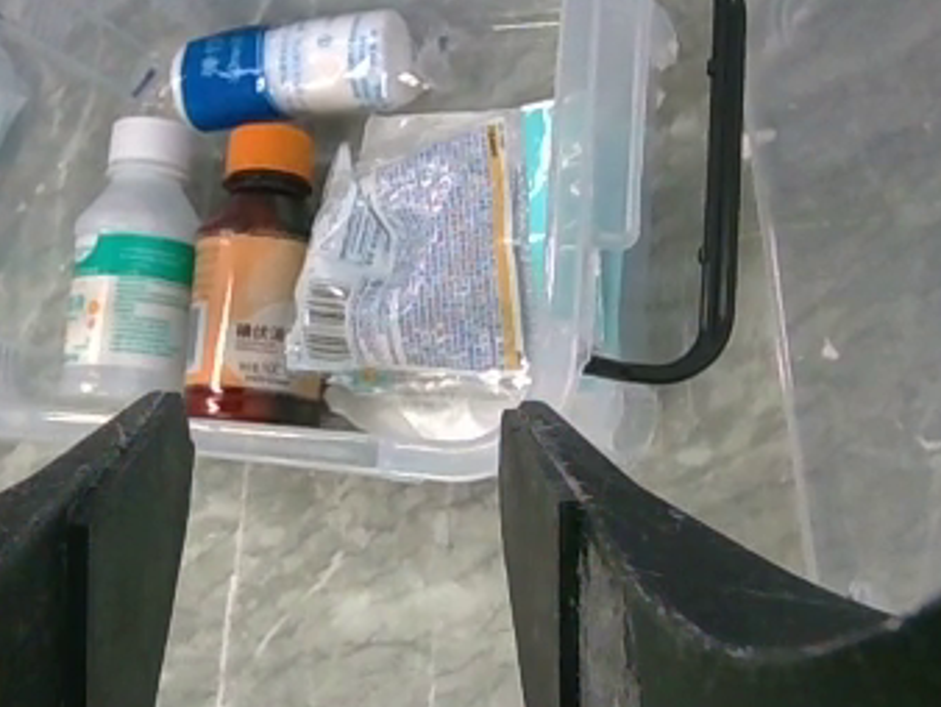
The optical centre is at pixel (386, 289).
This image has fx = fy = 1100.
Please provide the x, y, z coordinates, in inches, of the black handle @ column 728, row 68 in a frame centered at the closed fingertips of the gripper and aligned with the camera (x right, y down, z forward). Answer: (3.4, -2.8, 4.6)
